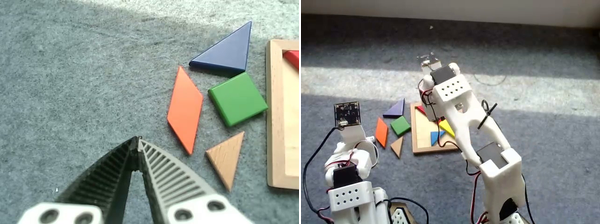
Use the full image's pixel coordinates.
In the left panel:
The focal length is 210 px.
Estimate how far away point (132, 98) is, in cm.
18.8
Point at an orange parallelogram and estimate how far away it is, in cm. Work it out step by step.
Pixel: (185, 108)
Edges: (169, 107), (200, 113)
Size in pixels = √((200 - 169)² + (113 - 107)²) = 32 px
True size ≈ 2.5 cm
Distance from the camera = focal length × true size / size in pixels = 210 × 2.5 / 32 = 16.4 cm
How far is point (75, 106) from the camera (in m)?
0.191
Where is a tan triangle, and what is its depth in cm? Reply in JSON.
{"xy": [226, 157], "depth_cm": 16.4}
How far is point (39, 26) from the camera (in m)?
0.211
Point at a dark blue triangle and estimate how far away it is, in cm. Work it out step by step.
Pixel: (226, 49)
Edges: (219, 41), (239, 73)
Size in pixels = √((239 - 219)² + (73 - 41)²) = 38 px
True size ≈ 3.2 cm
Distance from the camera = focal length × true size / size in pixels = 210 × 3.2 / 38 = 17.7 cm
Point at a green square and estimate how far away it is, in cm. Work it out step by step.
Pixel: (237, 99)
Edges: (217, 109), (257, 89)
Size in pixels = √((257 - 217)² + (109 - 89)²) = 45 px
True size ≈ 3.6 cm
Distance from the camera = focal length × true size / size in pixels = 210 × 3.6 / 45 = 16.8 cm
